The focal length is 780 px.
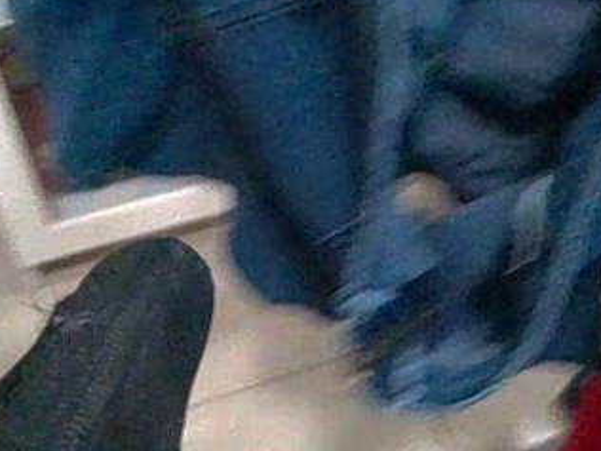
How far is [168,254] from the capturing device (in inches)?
3.66

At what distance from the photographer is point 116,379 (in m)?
0.070

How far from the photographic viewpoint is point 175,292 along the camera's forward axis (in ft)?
0.291

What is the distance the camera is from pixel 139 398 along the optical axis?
0.245ft

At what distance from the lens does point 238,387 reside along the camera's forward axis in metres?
0.999

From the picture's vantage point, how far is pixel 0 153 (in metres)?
1.014
